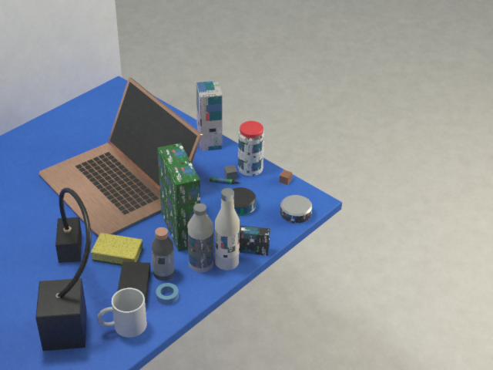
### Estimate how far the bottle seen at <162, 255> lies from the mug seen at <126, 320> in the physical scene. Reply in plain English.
0.6 ft or so.

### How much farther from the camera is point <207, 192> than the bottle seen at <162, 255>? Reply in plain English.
I'd say 1.0 ft.

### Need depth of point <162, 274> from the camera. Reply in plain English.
Depth: 6.6 ft.

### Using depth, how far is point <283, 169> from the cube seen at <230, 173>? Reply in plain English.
Roughly 0.5 ft in a straight line.

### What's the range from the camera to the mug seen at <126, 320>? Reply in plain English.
Somewhere near 6.0 ft.

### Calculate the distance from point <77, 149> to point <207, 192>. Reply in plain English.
Around 1.4 ft.

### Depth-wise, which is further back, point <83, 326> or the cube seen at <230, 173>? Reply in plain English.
The cube seen at <230, 173> lies farther out.

